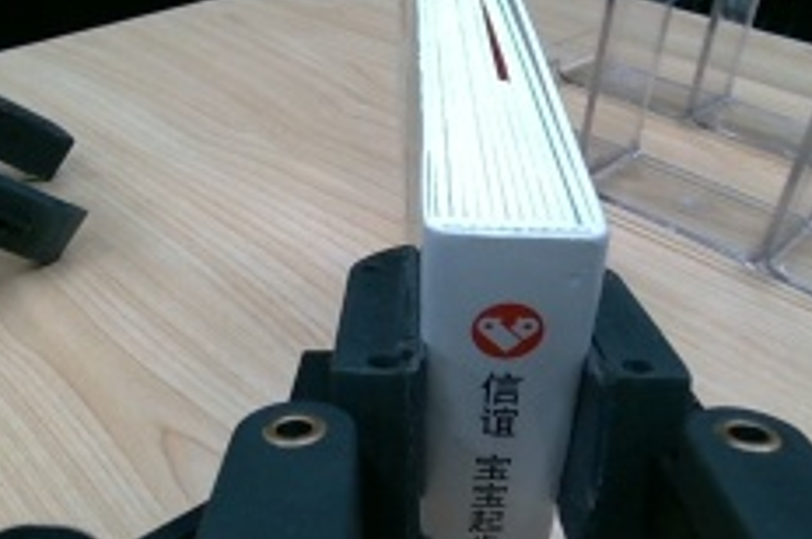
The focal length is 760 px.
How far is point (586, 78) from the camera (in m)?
0.422
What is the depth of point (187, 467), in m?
0.203
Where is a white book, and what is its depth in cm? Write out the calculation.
Pixel: (505, 211)
Opposite edges: (423, 293), (598, 290)
Apparent size = sqrt((598 - 423)**2 + (293 - 290)**2) = 175 px
Actual size ~ 1.7 cm
Depth = focal length * actual size / apparent size = 760 * 1.7 / 175 = 7.4 cm
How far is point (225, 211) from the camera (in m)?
0.306
